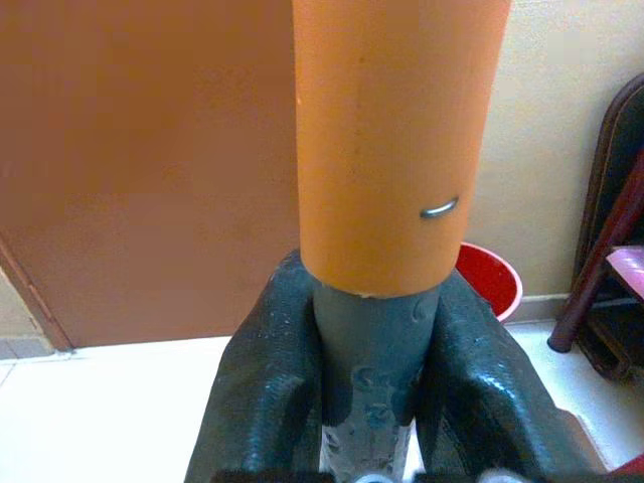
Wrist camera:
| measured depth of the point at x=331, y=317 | 6 cm |
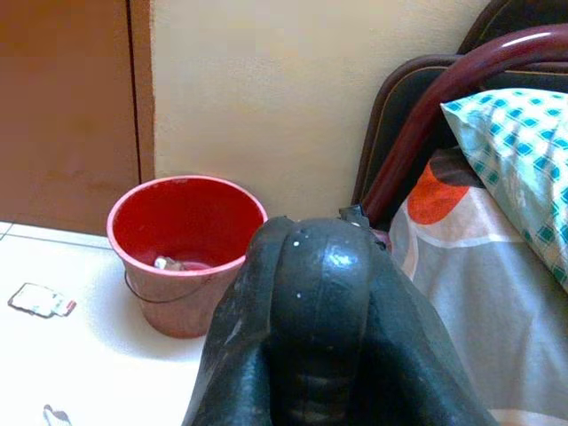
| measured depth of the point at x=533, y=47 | 50 cm |
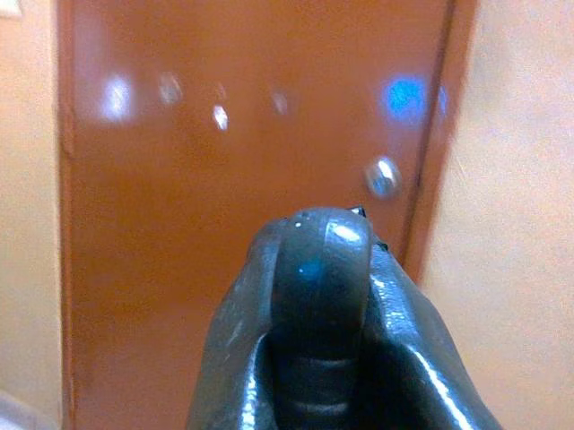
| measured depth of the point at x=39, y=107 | 89 cm |
